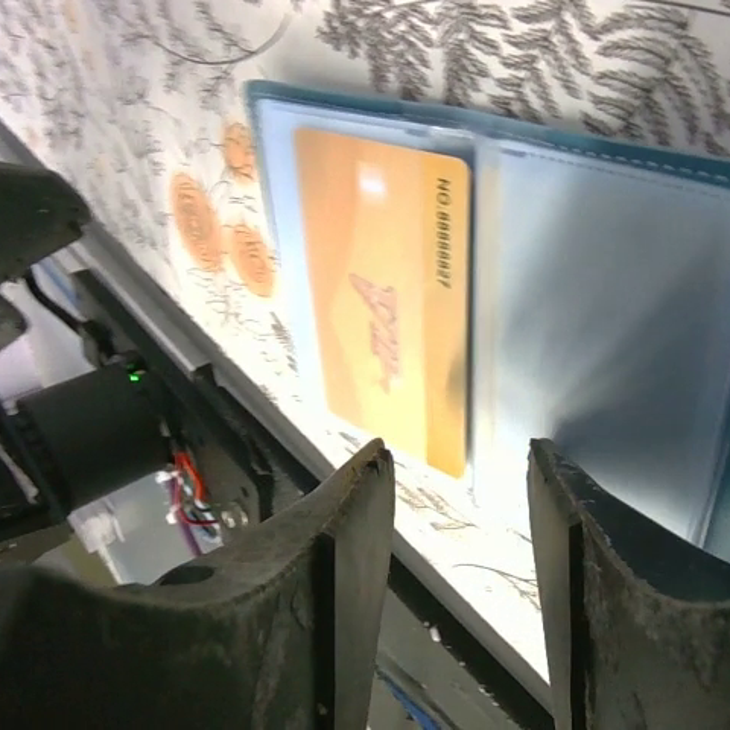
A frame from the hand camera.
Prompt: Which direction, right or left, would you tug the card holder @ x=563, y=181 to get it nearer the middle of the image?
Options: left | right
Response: left

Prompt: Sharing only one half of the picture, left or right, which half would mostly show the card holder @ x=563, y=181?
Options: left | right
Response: right

